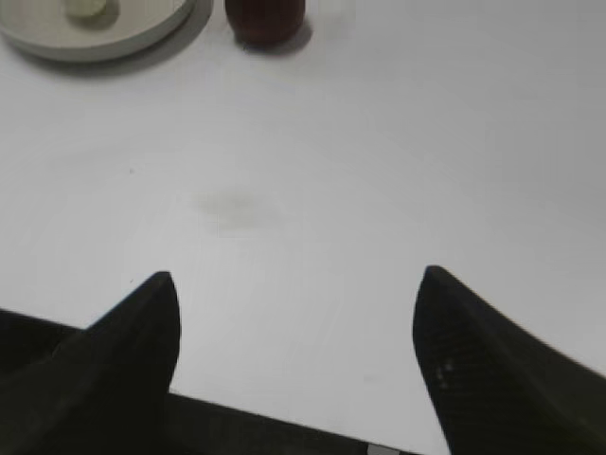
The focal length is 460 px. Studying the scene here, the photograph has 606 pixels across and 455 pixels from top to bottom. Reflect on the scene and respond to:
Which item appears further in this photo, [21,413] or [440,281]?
[440,281]

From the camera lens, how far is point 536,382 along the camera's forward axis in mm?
70

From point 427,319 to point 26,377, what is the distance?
0.268 feet

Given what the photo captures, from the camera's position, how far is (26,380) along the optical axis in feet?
0.242

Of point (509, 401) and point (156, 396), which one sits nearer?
point (509, 401)

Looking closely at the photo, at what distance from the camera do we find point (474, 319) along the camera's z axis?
0.090 m

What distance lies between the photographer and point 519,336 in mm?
86

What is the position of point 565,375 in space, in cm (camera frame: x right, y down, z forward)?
(4.0, 2.6, 7.3)

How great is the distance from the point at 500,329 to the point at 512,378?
1.6 cm

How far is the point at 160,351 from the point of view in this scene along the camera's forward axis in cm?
10.4

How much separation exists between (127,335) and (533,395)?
6.9 centimetres

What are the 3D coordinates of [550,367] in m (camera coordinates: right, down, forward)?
(0.039, 0.025, 0.075)

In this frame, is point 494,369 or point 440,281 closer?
point 494,369

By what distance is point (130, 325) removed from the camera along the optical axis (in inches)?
3.55

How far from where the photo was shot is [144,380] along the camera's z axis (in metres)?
0.096

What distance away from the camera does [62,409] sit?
0.065 m
